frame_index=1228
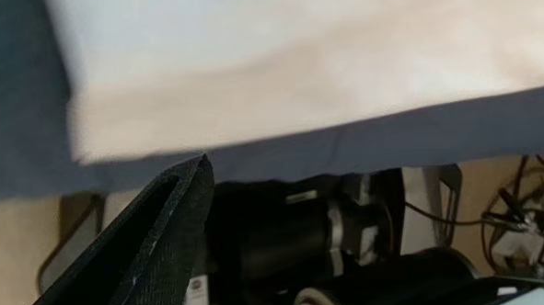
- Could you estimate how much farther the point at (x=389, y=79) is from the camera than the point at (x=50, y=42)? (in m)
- My estimate is 0.047 m.
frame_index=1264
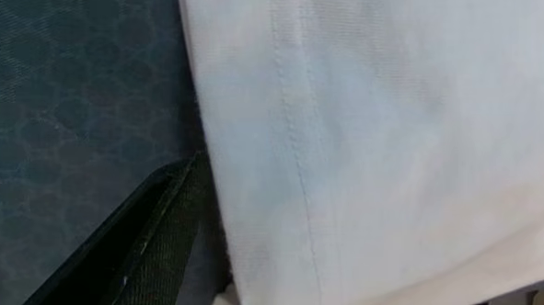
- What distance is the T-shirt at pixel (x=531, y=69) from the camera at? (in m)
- Roughly 0.152 m.
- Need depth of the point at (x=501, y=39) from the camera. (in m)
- 0.149 m or so.
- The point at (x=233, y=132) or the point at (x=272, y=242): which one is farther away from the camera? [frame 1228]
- It would be the point at (x=272, y=242).
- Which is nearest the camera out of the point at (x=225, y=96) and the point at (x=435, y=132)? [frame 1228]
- the point at (x=225, y=96)
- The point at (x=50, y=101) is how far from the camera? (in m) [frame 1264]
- About 0.144 m from the camera.
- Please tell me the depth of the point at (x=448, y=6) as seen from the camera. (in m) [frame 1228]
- That's 0.291 m.
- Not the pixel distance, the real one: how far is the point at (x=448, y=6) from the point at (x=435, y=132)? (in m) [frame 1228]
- Looks like 0.105 m.
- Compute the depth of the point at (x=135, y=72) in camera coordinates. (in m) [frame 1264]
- Looks like 0.147 m.
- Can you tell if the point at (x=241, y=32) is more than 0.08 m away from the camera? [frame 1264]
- Yes.
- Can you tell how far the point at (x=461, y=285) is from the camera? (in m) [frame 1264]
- Somewhere near 0.185 m.
